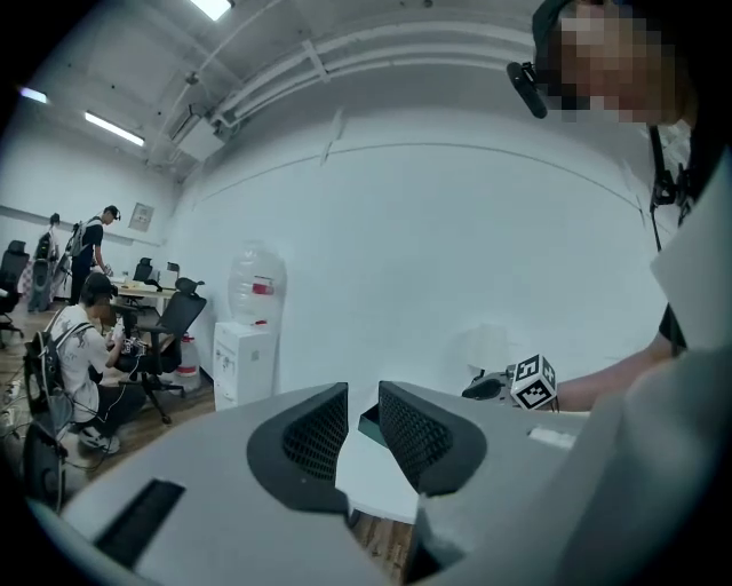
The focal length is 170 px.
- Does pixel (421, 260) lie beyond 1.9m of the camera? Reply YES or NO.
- NO
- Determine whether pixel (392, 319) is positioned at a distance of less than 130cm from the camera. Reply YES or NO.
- YES
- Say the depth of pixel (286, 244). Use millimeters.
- 1113mm
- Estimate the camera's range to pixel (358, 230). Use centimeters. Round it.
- 95cm
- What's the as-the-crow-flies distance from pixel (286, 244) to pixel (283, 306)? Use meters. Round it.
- 0.43m
